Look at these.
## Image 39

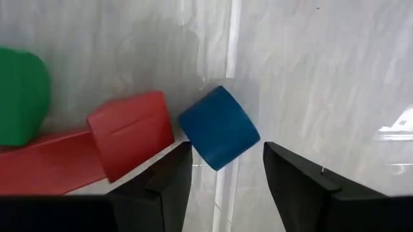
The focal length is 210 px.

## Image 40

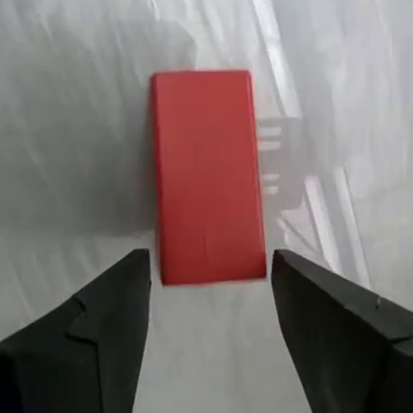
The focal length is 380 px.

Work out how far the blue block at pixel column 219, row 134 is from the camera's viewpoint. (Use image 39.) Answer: 10 cm
